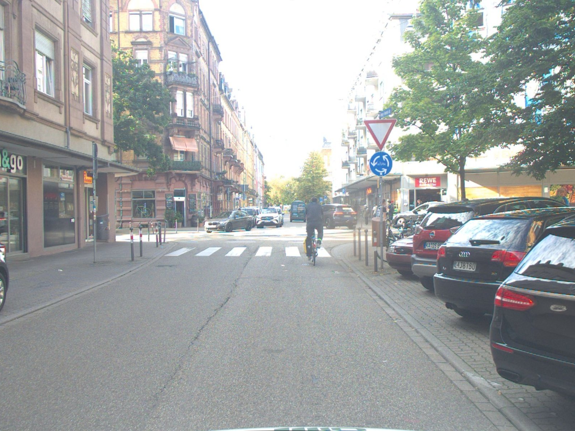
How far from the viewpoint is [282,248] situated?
22.0m

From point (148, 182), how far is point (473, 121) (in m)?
33.4

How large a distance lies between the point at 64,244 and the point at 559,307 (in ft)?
61.8

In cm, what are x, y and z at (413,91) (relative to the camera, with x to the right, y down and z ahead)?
(439, -412, 2009)

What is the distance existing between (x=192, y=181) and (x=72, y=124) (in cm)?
2851

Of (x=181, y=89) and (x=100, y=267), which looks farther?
(x=181, y=89)

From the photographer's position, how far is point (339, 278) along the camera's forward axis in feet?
43.2

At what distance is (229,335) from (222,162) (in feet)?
216

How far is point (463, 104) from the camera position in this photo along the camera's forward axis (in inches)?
651

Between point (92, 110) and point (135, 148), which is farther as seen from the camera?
point (135, 148)

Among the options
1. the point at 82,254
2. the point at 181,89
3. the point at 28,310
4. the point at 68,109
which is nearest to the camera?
the point at 28,310

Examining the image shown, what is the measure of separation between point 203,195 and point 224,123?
2090 centimetres

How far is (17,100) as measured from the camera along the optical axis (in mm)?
17339

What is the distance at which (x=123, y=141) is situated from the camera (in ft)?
140

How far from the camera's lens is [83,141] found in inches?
896

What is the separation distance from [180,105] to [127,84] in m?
7.07

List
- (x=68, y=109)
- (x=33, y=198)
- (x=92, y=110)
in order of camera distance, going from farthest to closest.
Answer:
(x=92, y=110) > (x=68, y=109) > (x=33, y=198)

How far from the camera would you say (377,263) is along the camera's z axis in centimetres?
1580

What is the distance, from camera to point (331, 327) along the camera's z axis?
765 cm

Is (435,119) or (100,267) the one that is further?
(435,119)

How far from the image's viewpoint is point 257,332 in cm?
729

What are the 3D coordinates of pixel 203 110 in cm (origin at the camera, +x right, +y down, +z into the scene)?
(-808, -962, 5595)

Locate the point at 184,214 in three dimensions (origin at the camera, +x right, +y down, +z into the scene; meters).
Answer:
(-8.79, -0.11, 49.81)
